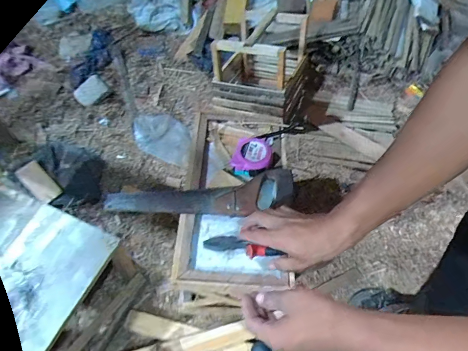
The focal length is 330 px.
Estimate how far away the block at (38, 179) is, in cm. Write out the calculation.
Edge pixels: (23, 166), (54, 200)
Actual span ≈ 11.6 cm
Span in the image = √((54 − 23)² + (200 − 166)²) = 46 px
Distance = focal length × actual span ÷ span in the image = 330 × 11.6 ÷ 46 = 83.2 cm
